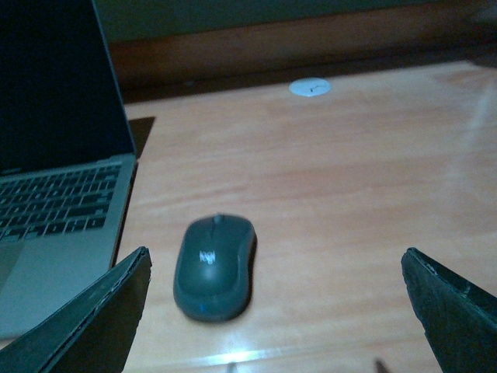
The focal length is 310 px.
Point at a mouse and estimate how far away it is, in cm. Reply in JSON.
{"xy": [213, 268], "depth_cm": 22.0}
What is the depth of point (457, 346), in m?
0.078
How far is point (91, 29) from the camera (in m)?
0.322
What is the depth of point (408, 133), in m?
0.390
